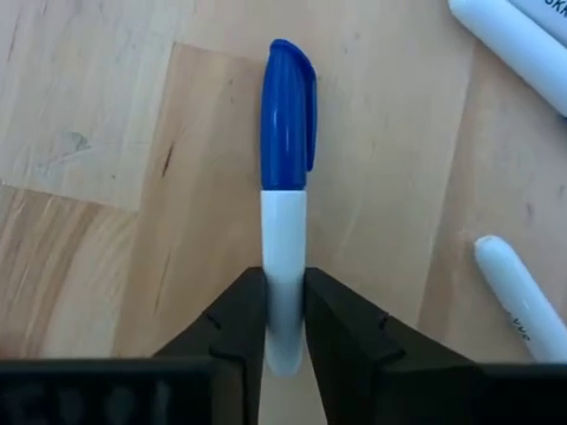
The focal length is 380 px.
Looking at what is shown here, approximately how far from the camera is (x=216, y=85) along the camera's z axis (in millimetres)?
103

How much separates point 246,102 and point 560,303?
0.370 ft

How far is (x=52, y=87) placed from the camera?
9.5 centimetres

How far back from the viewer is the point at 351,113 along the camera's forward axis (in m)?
0.110

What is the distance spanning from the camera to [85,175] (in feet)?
0.319

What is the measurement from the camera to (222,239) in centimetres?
10.5

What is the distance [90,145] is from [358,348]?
0.269 ft

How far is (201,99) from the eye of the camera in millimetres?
102

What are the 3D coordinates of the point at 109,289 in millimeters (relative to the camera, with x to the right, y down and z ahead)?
(-47, 21, 100)

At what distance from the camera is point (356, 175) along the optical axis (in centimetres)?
11.1

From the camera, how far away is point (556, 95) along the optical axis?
11.5cm

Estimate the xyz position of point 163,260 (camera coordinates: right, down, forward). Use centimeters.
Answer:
(-3.3, 1.3, 10.2)

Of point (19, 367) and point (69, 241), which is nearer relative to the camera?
point (19, 367)

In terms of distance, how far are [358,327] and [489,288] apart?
0.223 ft

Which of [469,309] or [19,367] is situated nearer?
[19,367]

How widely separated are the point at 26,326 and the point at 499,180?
0.140m

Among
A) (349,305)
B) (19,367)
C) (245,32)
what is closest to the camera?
(19,367)

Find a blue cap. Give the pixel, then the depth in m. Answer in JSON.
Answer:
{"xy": [288, 112], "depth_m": 0.095}
